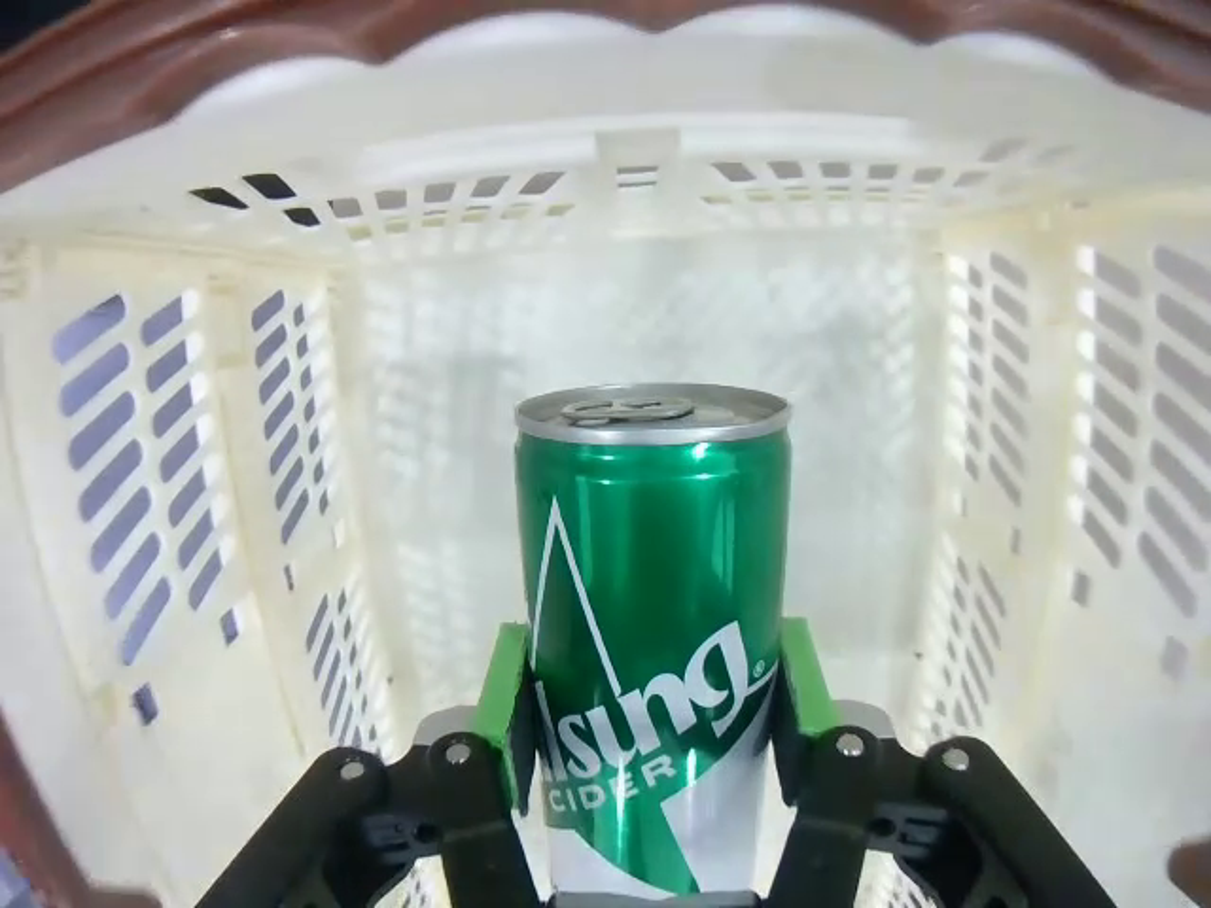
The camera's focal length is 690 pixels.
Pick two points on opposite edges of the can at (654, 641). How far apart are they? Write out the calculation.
True size ≈ 4.4 cm
Edges: (532, 641), (776, 641)
Size in pixels = 776 − 532 = 244 px
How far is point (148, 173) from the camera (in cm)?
7.4
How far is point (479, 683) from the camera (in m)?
0.287
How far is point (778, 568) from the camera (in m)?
0.120
